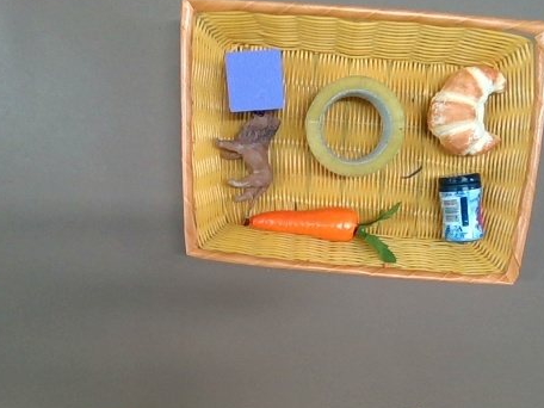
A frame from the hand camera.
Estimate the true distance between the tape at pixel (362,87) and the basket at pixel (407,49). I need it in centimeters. roughly 7.0 cm
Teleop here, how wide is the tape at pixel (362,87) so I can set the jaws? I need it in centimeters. roughly 11.3 cm
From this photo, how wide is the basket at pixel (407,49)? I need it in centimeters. roughly 39.4 cm
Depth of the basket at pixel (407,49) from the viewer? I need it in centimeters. roughly 52.2 cm
